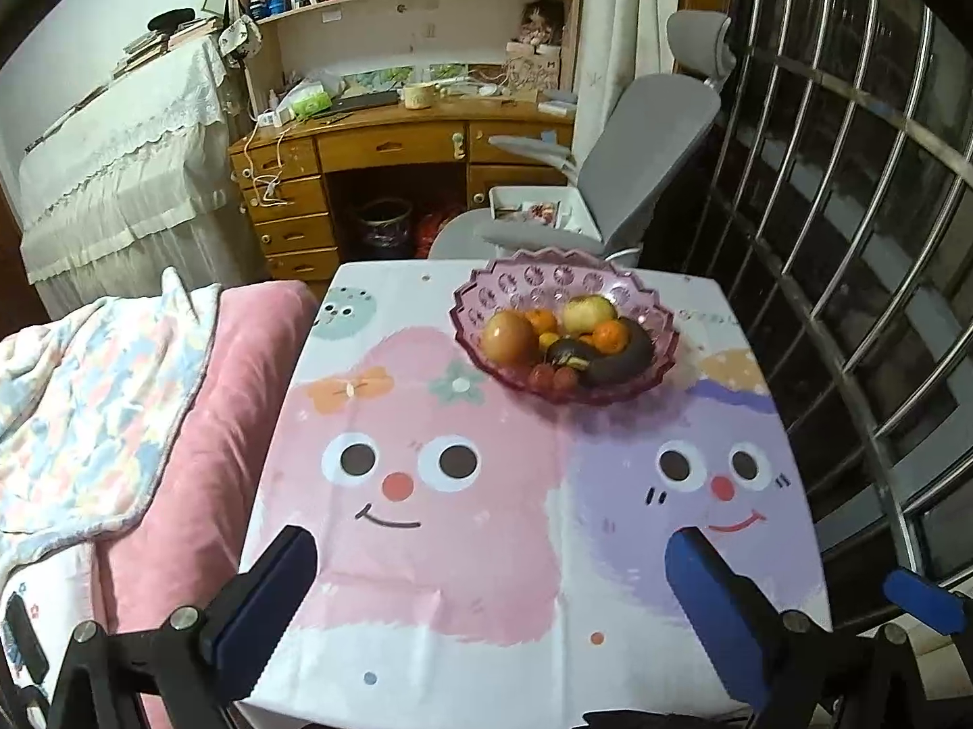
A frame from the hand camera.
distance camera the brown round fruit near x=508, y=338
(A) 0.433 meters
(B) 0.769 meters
A
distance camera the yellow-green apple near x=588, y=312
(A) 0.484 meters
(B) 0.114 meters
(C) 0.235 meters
A
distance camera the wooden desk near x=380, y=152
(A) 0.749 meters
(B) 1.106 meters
B
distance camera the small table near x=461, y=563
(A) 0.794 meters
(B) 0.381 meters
B
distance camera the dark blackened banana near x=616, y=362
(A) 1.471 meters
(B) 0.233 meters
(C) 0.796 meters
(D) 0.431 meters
D
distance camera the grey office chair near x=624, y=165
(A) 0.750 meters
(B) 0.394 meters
A
